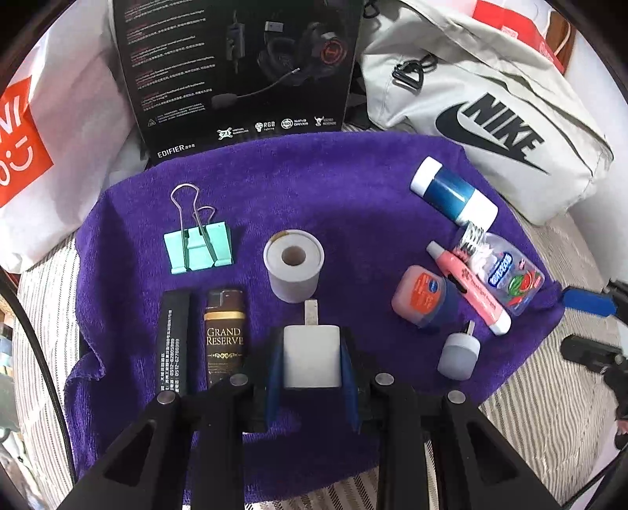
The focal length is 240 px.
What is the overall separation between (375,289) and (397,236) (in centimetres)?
4.7

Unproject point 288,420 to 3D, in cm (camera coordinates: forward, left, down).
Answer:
(10.5, 1.1, 7.4)

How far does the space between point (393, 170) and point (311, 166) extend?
7.7 cm

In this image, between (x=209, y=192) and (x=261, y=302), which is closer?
(x=261, y=302)

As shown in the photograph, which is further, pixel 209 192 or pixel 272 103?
pixel 272 103

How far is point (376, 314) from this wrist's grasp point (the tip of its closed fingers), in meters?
0.04

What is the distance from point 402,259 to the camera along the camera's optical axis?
156 millimetres

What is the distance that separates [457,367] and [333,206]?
13.6cm

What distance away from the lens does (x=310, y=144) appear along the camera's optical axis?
0.17 metres

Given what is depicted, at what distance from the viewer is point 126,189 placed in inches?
5.34

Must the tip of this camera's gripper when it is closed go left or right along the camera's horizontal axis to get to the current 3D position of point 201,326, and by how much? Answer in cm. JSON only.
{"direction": "left", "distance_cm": 6.1}

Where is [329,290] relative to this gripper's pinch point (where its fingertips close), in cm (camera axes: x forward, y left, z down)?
(1.1, -1.2, -2.4)

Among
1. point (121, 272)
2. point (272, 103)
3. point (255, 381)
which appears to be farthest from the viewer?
point (272, 103)

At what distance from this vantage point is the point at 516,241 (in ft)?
0.50

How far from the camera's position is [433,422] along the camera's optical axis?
0.06 metres

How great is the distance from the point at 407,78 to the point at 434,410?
0.27 metres

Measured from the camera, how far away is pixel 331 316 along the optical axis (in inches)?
5.29

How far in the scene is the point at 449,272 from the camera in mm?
146

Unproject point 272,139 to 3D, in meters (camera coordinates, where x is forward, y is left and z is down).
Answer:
(0.161, 0.029, -0.101)

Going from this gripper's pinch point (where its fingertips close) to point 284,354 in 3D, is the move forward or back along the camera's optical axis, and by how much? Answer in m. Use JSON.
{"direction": "back", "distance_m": 0.030}

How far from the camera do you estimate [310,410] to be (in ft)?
0.36

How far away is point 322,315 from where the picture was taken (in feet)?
0.44

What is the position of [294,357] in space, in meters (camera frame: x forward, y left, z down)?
(0.099, 0.007, 0.036)

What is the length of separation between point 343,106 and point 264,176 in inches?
5.09

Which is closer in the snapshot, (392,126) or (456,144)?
(456,144)

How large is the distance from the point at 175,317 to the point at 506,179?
326 millimetres

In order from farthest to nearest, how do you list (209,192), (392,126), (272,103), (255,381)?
(392,126) → (272,103) → (209,192) → (255,381)
